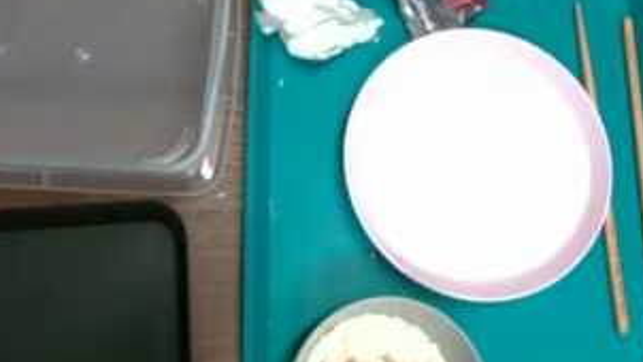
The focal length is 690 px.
**Question:** What's the spatial distance between the plate @ (480, 162) and the teal tray @ (286, 269)?
**Answer:** About 0.153 metres apart.

**Question:** What's the spatial distance between the point at (437, 339) and the point at (213, 165)?
**Answer:** About 0.185 metres apart.

**Question:** What's the spatial distance between the point at (107, 5) and the point at (333, 122)?
**Answer:** About 0.179 metres apart.

**Question:** What's the spatial distance between the point at (405, 120) and the point at (81, 275)?
**Answer:** About 0.238 metres apart.

**Question:** 1.1 metres: is the teal tray @ (286, 269) farther than that from the camera? (yes/no)
**Answer:** No

**Question:** What's the distance to the plate @ (480, 162) from the camera position?
**Answer:** Depth: 0.486 metres.

**Question:** Depth reading at the point at (39, 77)?
**Answer:** 0.465 metres from the camera.

